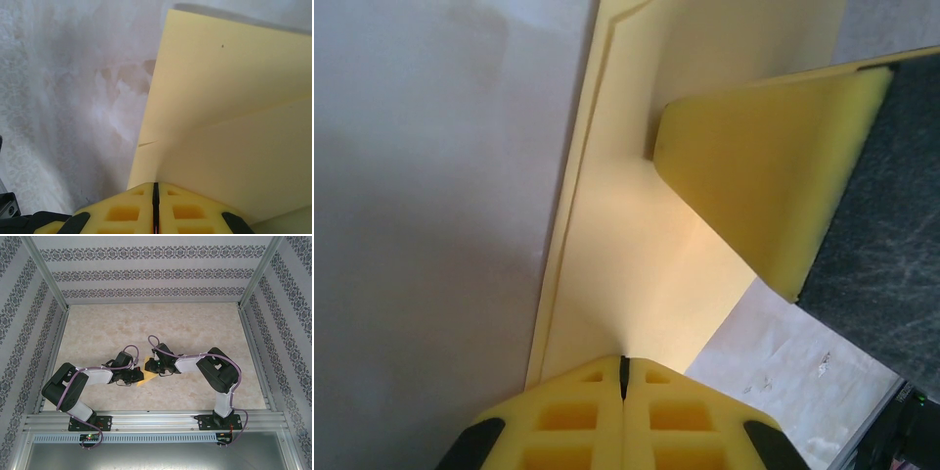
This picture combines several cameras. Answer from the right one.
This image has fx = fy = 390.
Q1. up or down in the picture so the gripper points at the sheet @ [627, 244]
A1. up

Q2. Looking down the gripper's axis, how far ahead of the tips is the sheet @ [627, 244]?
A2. roughly 8 mm

